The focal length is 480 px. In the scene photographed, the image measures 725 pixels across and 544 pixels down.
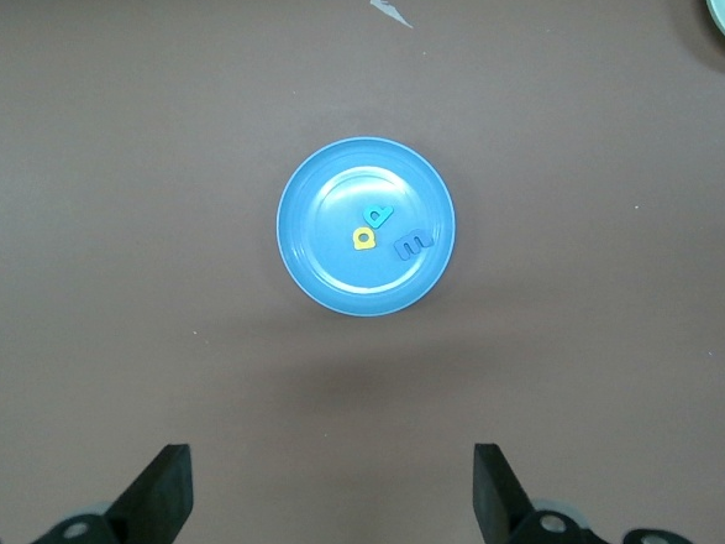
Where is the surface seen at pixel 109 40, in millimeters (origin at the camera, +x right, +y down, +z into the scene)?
(-282, -258, 530)

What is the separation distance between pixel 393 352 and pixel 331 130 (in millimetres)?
268

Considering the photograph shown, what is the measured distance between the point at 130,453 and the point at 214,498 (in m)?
0.120

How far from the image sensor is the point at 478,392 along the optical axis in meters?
0.576

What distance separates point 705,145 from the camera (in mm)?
533

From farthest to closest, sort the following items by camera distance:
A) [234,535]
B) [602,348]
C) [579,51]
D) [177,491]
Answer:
[234,535]
[602,348]
[579,51]
[177,491]

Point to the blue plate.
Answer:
[350, 182]

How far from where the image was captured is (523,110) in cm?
53.2

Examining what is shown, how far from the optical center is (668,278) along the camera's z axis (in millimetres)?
554

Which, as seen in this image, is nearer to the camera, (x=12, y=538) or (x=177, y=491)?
(x=177, y=491)

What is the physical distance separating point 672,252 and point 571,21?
28.5cm

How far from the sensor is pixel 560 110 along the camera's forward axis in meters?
0.531

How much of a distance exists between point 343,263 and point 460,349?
0.563 ft

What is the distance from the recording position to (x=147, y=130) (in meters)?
0.542

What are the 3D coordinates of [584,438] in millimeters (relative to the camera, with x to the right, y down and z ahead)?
(273, 204, 582)

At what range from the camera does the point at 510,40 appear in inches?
20.55

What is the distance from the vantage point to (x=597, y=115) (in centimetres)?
53.1

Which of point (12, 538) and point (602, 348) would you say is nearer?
point (602, 348)
